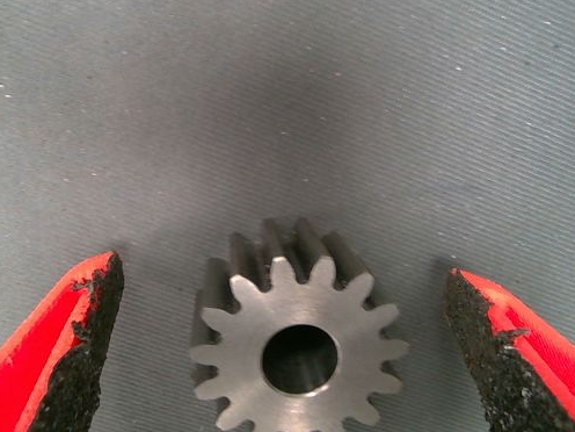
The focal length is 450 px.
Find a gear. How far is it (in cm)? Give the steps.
Pixel: (298, 348)
Edges: (195, 330), (381, 330)
Size in the image = 381 - 195 = 186 px
Actual size ≈ 3.5 cm
Depth = focal length * actual size / size in the image = 450 * 3.5 / 186 = 8.5 cm
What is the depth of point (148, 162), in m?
0.099
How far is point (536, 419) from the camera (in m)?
0.065
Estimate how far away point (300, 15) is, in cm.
9.5
